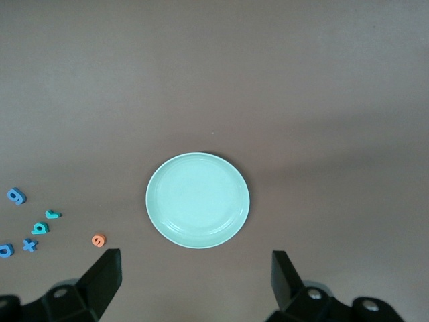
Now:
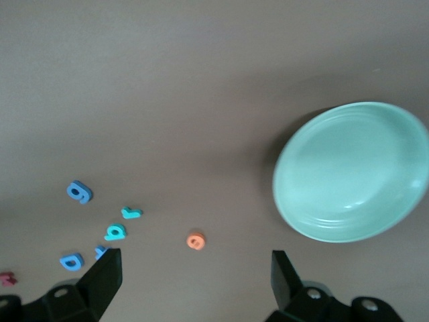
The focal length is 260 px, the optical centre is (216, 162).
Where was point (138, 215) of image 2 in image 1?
[57, 217]
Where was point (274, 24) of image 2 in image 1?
[147, 100]
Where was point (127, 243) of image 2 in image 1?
[47, 237]
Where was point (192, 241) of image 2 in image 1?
[95, 239]
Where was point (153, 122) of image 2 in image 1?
[71, 152]
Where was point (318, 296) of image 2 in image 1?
on the gripper
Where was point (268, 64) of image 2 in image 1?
[145, 124]
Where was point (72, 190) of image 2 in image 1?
[11, 194]
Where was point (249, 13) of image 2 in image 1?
[132, 93]
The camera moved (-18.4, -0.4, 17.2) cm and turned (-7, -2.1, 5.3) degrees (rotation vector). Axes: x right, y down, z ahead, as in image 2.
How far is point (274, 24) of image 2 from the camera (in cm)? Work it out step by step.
Same point in image 1: (147, 100)
Lens distortion: small
With the camera's turn undone = (147, 100) rotated by (7, 2.1, -5.3) degrees = (148, 73)
Shift in x = 148 - 274 = -126 px
Pixels from centre = 148 - 216 = -68 px
Depth = (focal length * move right - pixels from centre * move ahead) / shift = (260 * (-18.4) - (-68) * 17.2) / (-126) = (-4784 - (-1169.6)) / (-126) = -3614.4 / (-126) = 28.7 cm
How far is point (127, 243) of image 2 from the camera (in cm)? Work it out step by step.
Same point in image 1: (47, 237)
Lens distortion: small
With the camera's turn undone = (47, 237) rotated by (7, 2.1, -5.3) degrees = (71, 216)
Shift in x = 71 - 127 = -56 px
Pixels from centre = 71 - 216 = -145 px
Depth = (focal length * move right - pixels from centre * move ahead) / shift = (260 * (-18.4) - (-145) * 17.2) / (-56) = (-4784 - (-2494)) / (-56) = -2290 / (-56) = 40.9 cm
